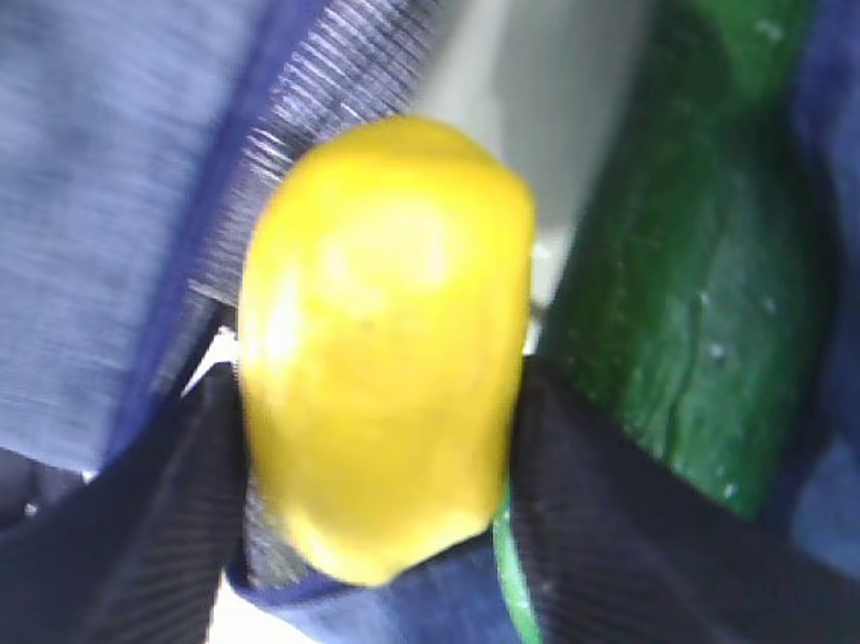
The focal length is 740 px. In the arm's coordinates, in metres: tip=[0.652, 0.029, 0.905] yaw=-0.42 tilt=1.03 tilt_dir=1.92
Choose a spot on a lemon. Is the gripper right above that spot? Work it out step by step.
Lemon: at (384, 349)
Spot straight below the gripper: (371, 408)
Gap right in the picture ≈ 0.016 m
Gap up in the picture ≈ 0.008 m
Picture right, in the arm's axes = (cos(yaw), sin(yaw)) = (cos(-0.42), sin(-0.42)) = (0.913, -0.408)
Picture up, in the arm's axes = (-sin(yaw), cos(yaw)) = (0.408, 0.913)
Move = gap right · picture right + gap up · picture up = 0.016 · (0.913, -0.408) + 0.008 · (0.408, 0.913) = (0.018, 0.001) m
New position = tip + move = (0.652, 0.029) + (0.018, 0.001) = (0.670, 0.030) m
Length of the move = √(0.018² + 0.001²) = 0.018 m
Lined up (within 0.02 m)? 0.018 < 0.02, so yes
